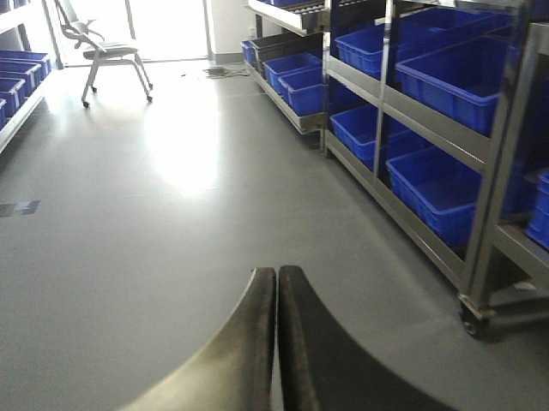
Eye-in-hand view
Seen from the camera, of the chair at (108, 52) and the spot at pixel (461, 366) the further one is the chair at (108, 52).
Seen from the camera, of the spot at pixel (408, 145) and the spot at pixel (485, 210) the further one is the spot at pixel (408, 145).
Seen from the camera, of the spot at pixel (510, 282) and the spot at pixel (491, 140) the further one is the spot at pixel (510, 282).
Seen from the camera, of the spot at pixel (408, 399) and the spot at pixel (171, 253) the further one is the spot at pixel (171, 253).
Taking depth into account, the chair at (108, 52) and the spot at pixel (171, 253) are 244 centimetres apart.
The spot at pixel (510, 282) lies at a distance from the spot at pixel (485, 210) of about 29 centimetres.
